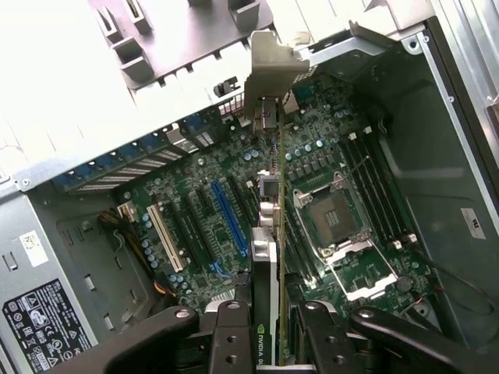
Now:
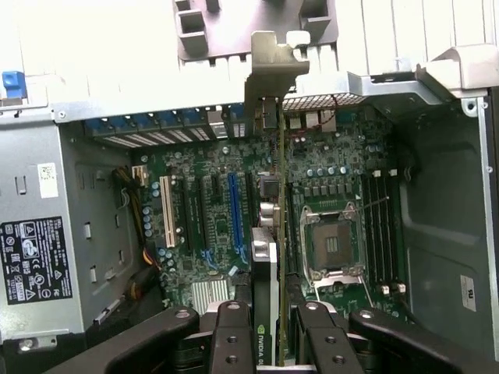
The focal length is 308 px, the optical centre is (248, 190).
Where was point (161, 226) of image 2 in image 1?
[164, 254]
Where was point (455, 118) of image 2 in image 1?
[404, 60]
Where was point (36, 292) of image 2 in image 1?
[58, 357]
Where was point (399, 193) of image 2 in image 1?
[381, 148]
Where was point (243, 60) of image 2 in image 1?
[191, 70]
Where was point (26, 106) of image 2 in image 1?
out of view
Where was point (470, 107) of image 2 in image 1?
[413, 46]
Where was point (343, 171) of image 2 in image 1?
[320, 145]
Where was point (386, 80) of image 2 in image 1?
[325, 46]
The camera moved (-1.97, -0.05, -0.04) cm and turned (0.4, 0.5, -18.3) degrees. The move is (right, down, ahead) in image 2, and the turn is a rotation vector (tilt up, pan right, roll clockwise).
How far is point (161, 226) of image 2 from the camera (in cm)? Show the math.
Match in image 1: (164, 254)
Lens distortion: small
With the camera's turn undone = (164, 254) rotated by (-0.4, -0.5, 18.3) degrees = (145, 226)
Disparity in x = 145 - 161 = -16 px
Pixels from centre = 145 - 248 = -103 px
Depth = (focal length * move right - pixels from centre * move ahead) / disparity = (308 * (-1.97) - (-103) * (-0.04)) / (-16) = (-606.76 - 4.12) / (-16) = -610.88 / (-16) = 38.2 cm
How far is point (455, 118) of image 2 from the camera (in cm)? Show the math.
Match in image 1: (404, 60)
Lens distortion: small
With the camera's turn undone = (404, 60) rotated by (-0.4, -0.5, 18.3) degrees = (433, 118)
Disparity in x = 433 - 455 = -22 px
Pixels from centre = 433 - 248 = 185 px
Depth = (focal length * move right - pixels from centre * move ahead) / disparity = (308 * (-1.97) - 185 * (-0.04)) / (-22) = (-606.76 - (-7.4)) / (-22) = -599.36 / (-22) = 27.2 cm
